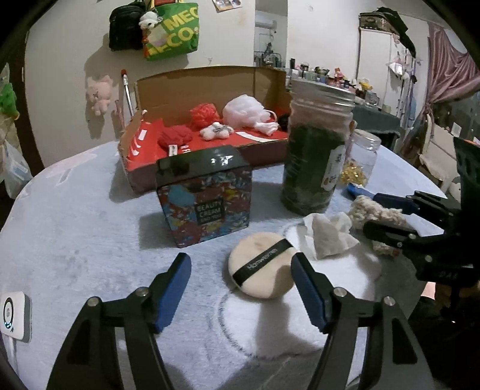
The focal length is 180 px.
Q: Is the cardboard box located at (204, 188) farther from or closer to the camera than the red knitted toy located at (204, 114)? State which.
A. closer
B. farther
A: A
Q: Can you confirm whether the cardboard box located at (204, 188) is narrower than 3.8 centimeters?
A. No
B. Yes
A: A
Q: Looking at the frame, which way is the red knitted toy from the cardboard box located at (204, 188), up or down?
A. down
B. up
A: B
